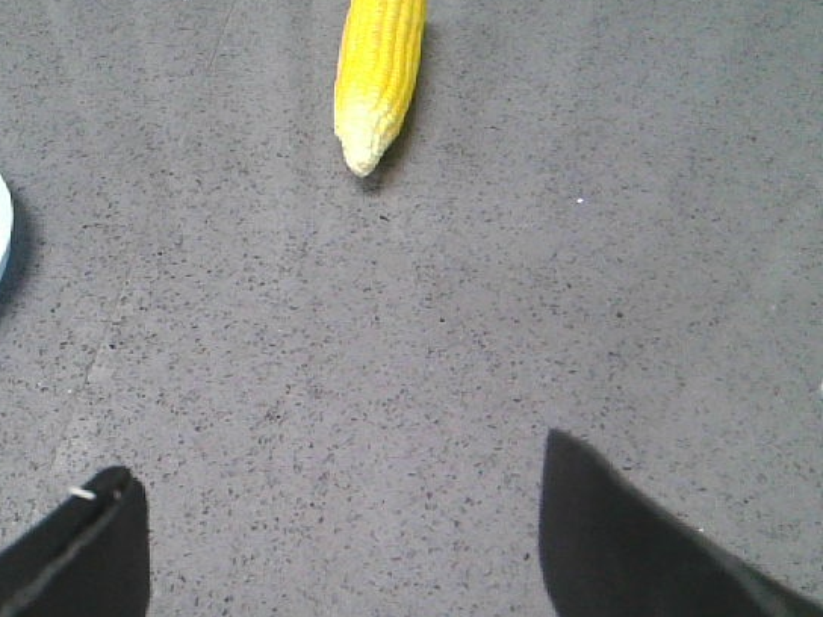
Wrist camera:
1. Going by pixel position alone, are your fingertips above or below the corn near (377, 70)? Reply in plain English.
The fingertips appear below the corn near (377, 70) in the image.
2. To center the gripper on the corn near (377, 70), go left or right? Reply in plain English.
With respect to the fingers, the corn near (377, 70) is located on the right.
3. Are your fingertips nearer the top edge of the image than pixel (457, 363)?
No.
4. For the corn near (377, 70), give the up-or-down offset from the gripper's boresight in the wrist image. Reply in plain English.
On the wrist cam picture, the corn near (377, 70) is away from where the fingers aim, vertically, by 51 millimetres up.
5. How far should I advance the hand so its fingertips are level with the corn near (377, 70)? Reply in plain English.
Depth-wise, along the approach, the corn near (377, 70) lies in front of the fingers by 331 millimetres.
